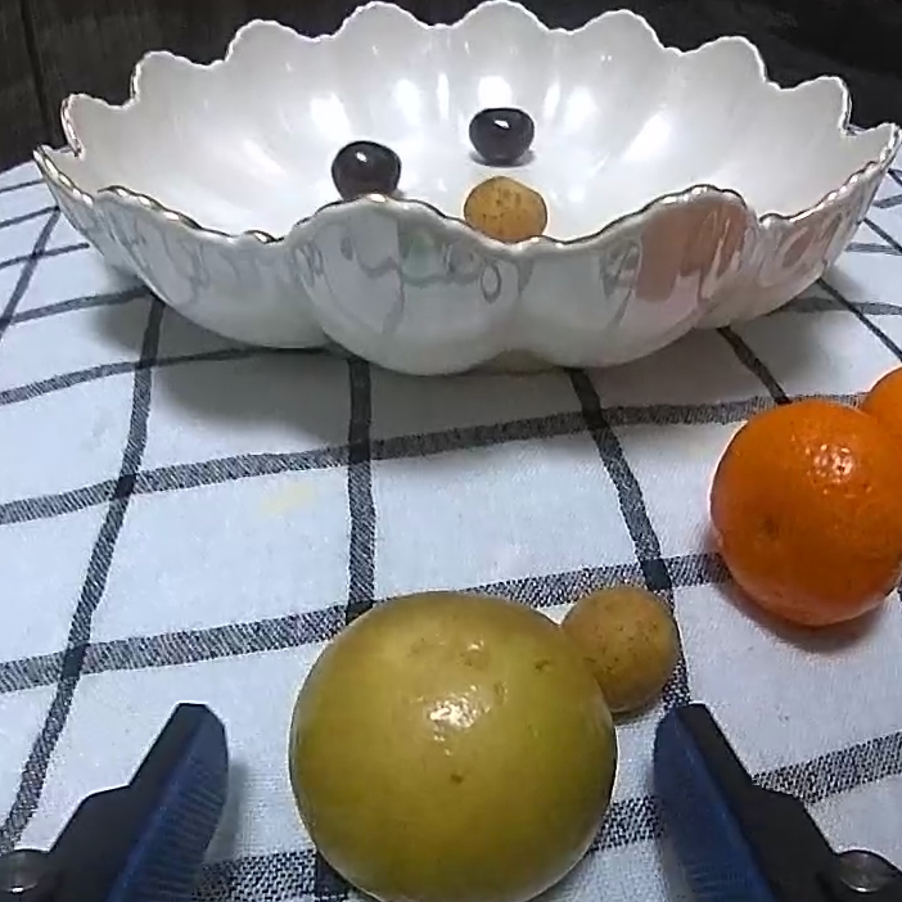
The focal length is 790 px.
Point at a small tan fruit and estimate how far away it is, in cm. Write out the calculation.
Pixel: (623, 627)
Edge pixels: (599, 591), (659, 693)
Size in the image = √((659 − 599)² + (693 − 591)²) = 118 px
Real size ≈ 2.1 cm
Distance from the camera = focal length × real size / size in the image = 790 × 2.1 / 118 = 14.1 cm
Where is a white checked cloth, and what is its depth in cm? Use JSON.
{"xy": [23, 512], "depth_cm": 18.1}
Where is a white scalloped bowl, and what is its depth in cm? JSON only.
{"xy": [702, 193], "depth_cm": 13.9}
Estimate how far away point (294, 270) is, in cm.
15.7
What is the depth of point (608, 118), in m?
0.33
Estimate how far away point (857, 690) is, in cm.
14.0
